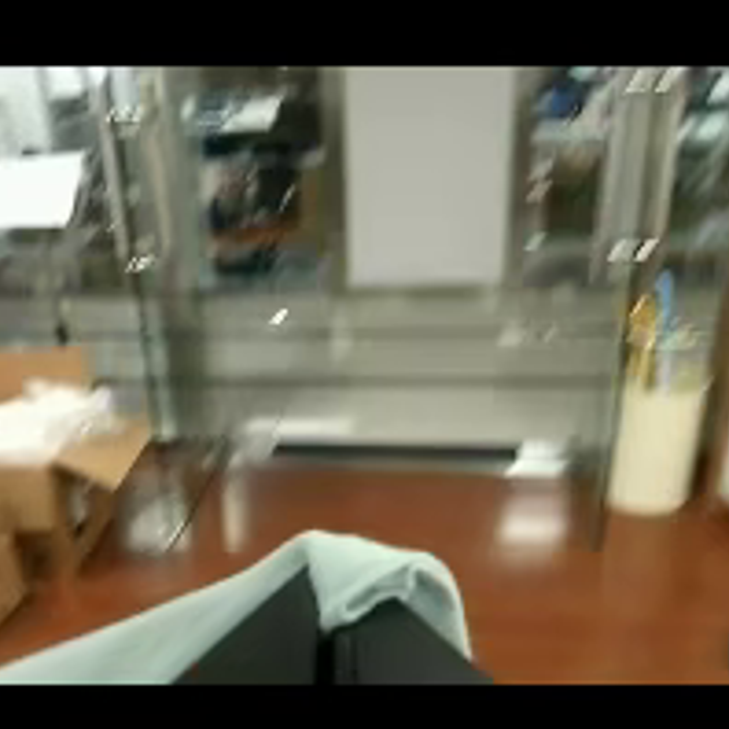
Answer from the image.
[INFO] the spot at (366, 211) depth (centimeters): 124
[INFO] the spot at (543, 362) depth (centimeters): 130
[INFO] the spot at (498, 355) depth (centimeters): 131
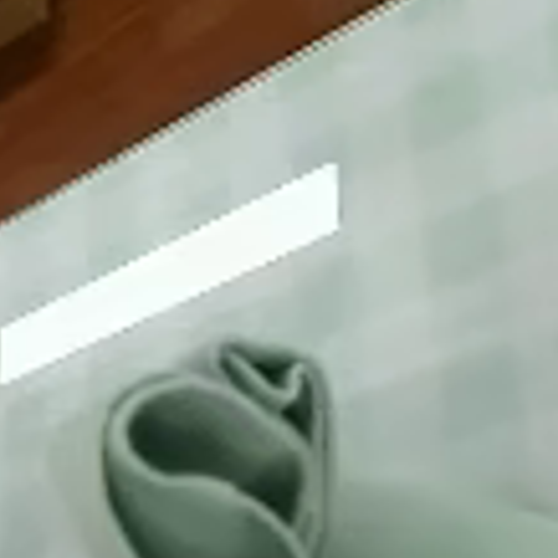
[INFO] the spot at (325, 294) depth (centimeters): 62
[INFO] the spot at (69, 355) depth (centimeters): 72
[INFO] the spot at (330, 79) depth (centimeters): 67
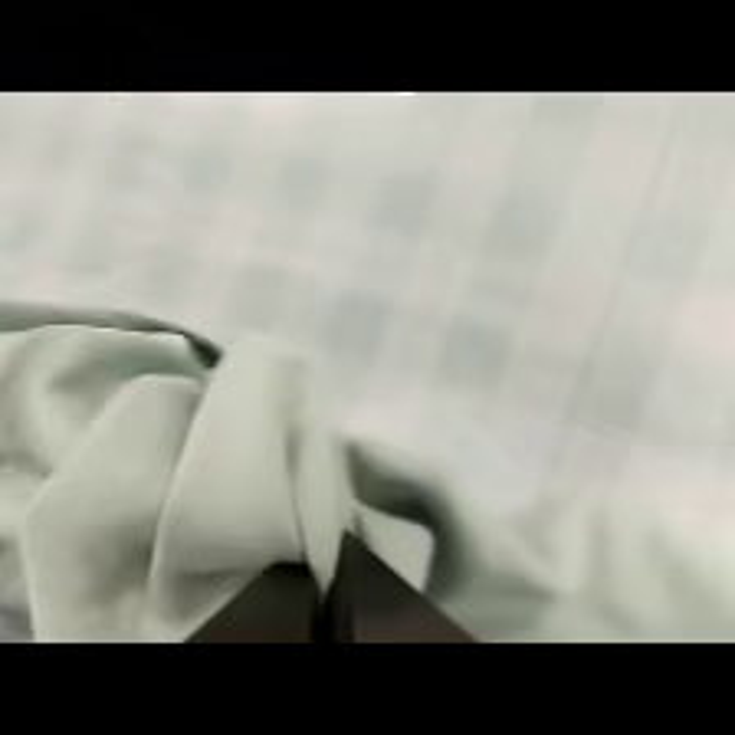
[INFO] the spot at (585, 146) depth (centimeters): 44
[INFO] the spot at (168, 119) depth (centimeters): 59
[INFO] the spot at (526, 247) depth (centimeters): 45
